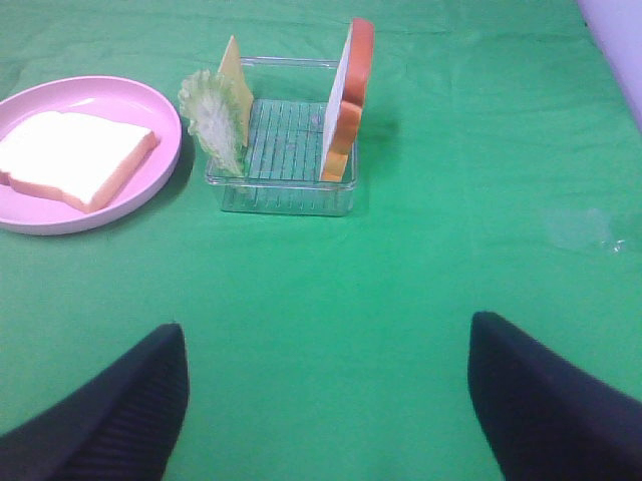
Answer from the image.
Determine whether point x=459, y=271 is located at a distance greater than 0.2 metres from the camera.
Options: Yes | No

Yes

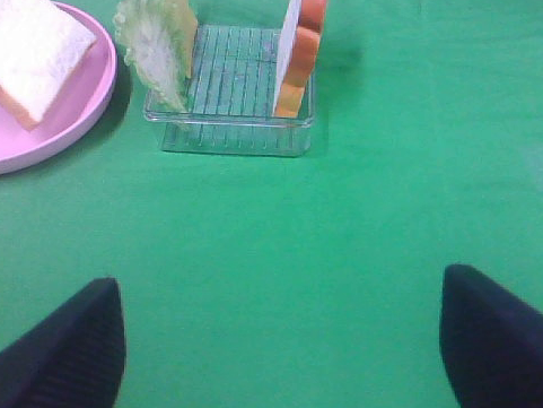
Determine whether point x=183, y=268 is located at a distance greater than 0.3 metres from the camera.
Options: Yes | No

Yes

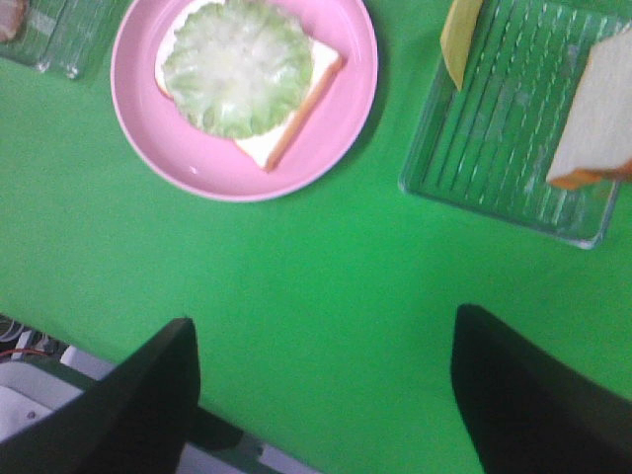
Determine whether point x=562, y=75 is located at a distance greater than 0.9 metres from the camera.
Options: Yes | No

No

